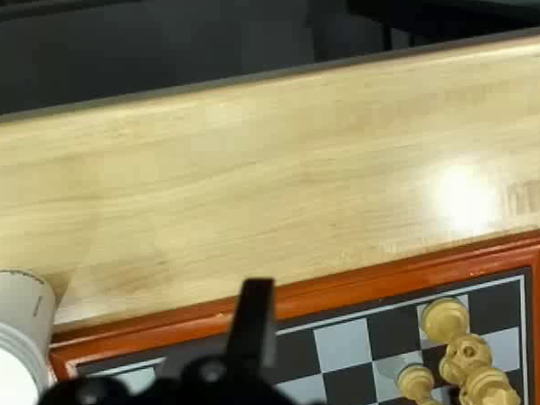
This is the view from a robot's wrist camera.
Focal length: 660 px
depth at the spot at pixel <110, 353> (centimeters)	47.7
the spot at pixel <522, 133> to the spot at pixel <296, 175> straight line (centimeters)	16.4
depth to the spot at pixel <296, 175> (centimeters)	45.0
